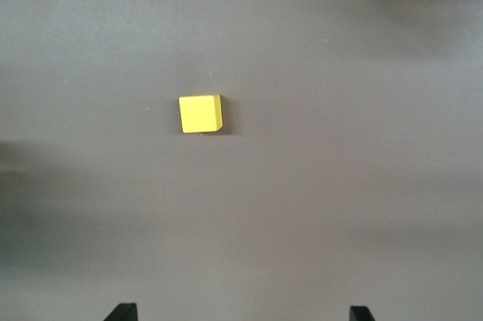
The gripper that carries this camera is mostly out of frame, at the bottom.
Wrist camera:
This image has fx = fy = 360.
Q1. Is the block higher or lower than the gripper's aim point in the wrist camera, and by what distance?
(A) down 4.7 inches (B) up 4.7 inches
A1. B

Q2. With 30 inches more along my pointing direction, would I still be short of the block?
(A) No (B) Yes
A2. A

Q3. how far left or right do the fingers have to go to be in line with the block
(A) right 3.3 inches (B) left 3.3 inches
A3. B

